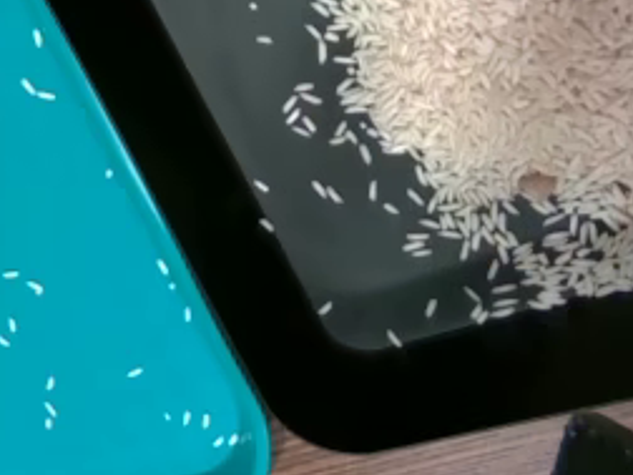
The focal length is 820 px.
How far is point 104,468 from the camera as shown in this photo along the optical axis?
331mm

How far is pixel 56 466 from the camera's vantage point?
33.7 cm

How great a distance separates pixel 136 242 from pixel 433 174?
104mm

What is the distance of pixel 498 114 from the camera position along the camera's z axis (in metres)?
0.240

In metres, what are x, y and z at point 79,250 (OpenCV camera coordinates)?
(-0.087, 0.005, 0.291)

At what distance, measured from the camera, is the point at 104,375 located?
0.311m

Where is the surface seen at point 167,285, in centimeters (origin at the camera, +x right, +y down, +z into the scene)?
(-5.3, 1.7, 28.9)

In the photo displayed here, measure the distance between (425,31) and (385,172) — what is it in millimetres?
45

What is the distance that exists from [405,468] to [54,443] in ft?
0.462

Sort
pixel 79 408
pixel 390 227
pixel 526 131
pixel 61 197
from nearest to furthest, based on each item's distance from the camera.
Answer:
pixel 526 131
pixel 390 227
pixel 61 197
pixel 79 408

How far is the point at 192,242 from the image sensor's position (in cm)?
27.0

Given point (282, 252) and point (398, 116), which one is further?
point (282, 252)

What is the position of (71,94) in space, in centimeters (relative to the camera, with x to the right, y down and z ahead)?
(-8.3, -4.8, 26.5)

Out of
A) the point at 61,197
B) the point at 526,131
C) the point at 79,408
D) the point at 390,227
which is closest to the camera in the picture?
the point at 526,131

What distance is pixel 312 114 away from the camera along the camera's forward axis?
25.2 cm

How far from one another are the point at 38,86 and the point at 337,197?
10.8 centimetres

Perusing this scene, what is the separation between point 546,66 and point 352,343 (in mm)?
109

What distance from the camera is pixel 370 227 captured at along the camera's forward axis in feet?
0.866

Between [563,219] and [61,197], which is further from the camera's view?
[61,197]

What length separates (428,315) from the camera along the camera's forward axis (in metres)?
0.273

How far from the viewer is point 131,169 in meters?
0.259

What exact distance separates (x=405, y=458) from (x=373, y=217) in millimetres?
92

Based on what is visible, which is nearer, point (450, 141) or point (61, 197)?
point (450, 141)
